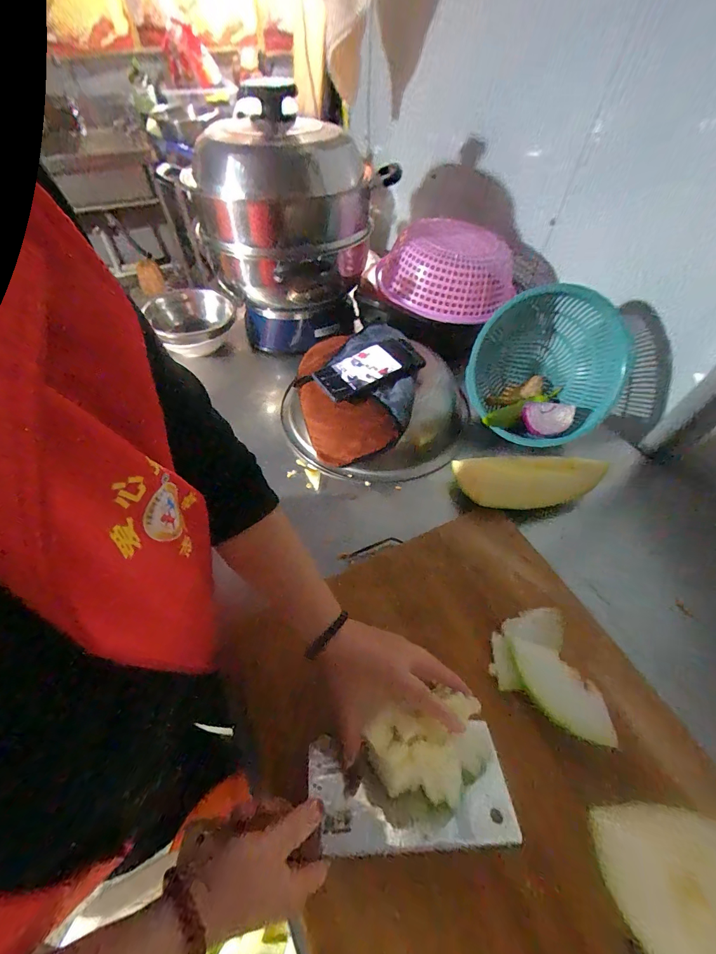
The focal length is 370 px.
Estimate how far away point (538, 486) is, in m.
0.58
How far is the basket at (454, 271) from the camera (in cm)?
78.1
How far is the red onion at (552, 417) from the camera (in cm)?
66.0
